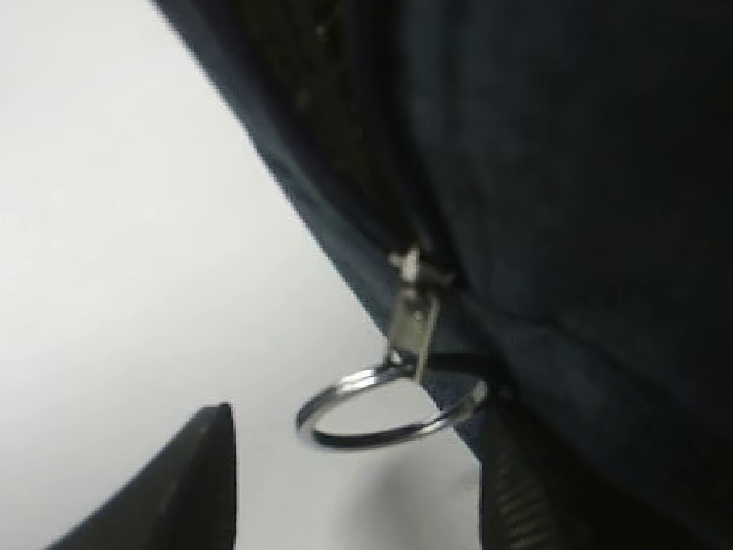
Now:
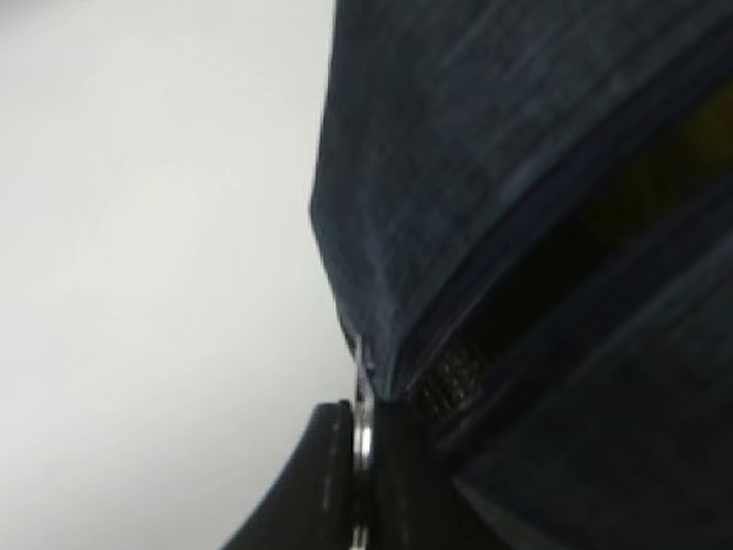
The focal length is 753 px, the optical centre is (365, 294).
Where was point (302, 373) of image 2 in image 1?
[288, 318]
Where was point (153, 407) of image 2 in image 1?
[89, 355]
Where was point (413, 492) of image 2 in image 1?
on the gripper
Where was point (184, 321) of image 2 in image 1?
[143, 248]
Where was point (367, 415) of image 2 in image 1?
on the gripper
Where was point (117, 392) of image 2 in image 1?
[48, 333]
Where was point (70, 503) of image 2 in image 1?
out of view
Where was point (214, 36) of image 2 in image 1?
out of view
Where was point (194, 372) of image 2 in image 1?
[148, 311]
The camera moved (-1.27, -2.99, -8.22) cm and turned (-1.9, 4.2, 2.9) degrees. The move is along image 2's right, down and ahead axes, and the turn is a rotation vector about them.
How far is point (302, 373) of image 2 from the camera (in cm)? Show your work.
In image 1: (288, 318)
Lens distortion: small
Corrected for the turn = (288, 318) rotated by (1.9, -4.2, -2.9) degrees = (232, 298)
Parallax in y = 298 - 373 = -75 px
Pixels from centre = 298 - 294 = 4 px
Depth = (focal length * move down - pixels from centre * move ahead) / parallax = (753 * (-2.99) - 4 * (-8.22)) / (-75) = (-2251.47 - (-32.88)) / (-75) = -2218.59 / (-75) = 29.6 cm
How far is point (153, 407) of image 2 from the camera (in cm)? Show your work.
In image 1: (89, 355)
Lens distortion: small
Corrected for the turn = (89, 355) rotated by (1.9, -4.2, -2.9) degrees = (28, 347)
Parallax in x = 28 - 153 = -125 px
Pixels from centre = 28 - 365 = -337 px
Depth = (focal length * move right - pixels from centre * move ahead) / parallax = (753 * (-1.27) - (-337) * (-8.22)) / (-125) = (-956.31 - 2770.14) / (-125) = -3726.45 / (-125) = 29.8 cm
